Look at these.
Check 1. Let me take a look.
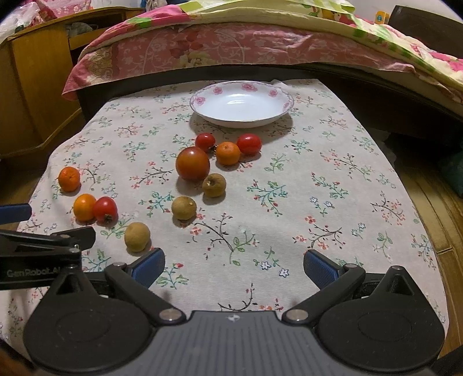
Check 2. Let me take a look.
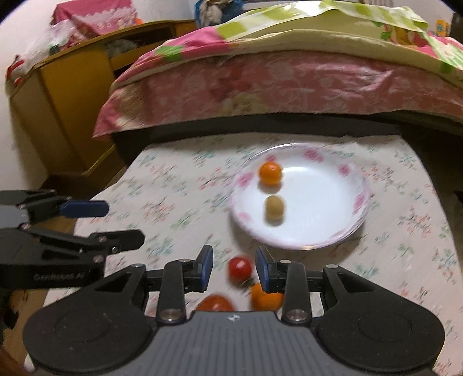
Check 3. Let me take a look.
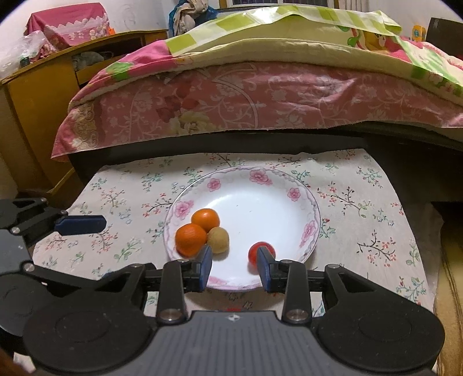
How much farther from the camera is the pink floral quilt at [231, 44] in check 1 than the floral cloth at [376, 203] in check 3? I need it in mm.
147
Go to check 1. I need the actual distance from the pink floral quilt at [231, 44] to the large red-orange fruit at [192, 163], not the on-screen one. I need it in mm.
370
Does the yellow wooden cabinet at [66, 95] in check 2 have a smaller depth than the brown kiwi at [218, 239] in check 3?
No.
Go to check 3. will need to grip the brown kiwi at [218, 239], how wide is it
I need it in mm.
24
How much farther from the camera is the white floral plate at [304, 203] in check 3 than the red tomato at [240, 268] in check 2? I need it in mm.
40
